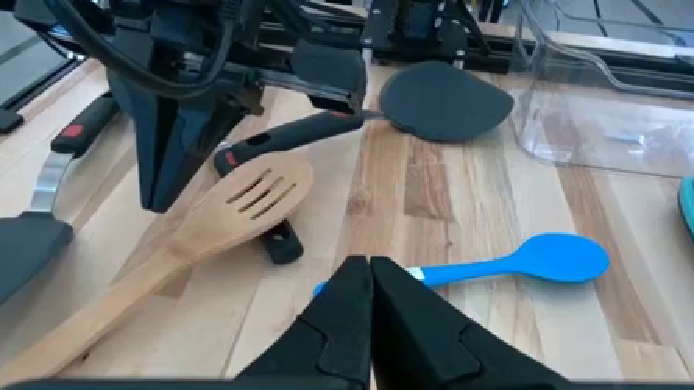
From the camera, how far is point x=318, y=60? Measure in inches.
9.5 inches
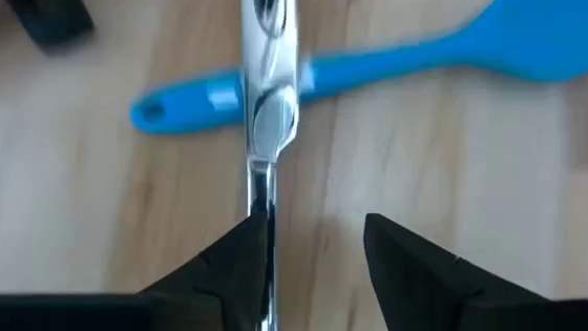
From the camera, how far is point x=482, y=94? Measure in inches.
5.8 inches
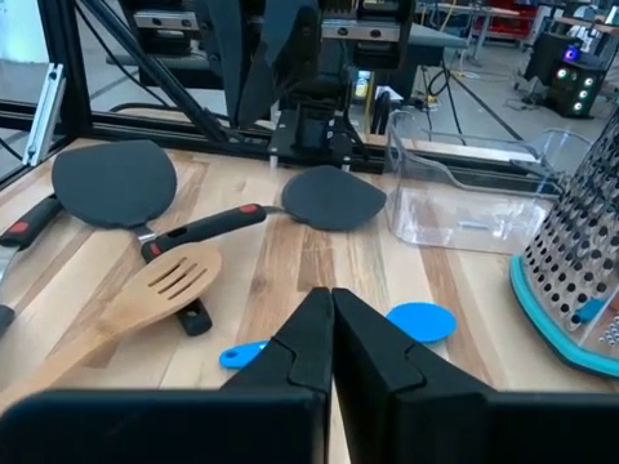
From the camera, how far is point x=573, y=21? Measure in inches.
189.2 inches
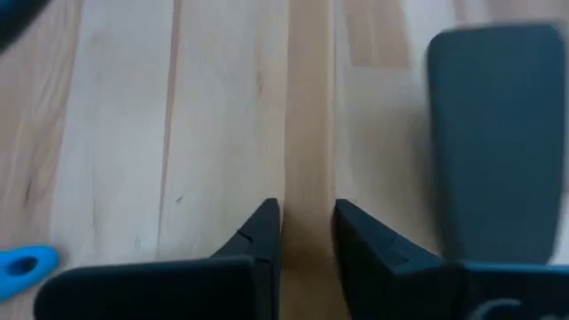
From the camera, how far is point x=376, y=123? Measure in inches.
6.0 inches
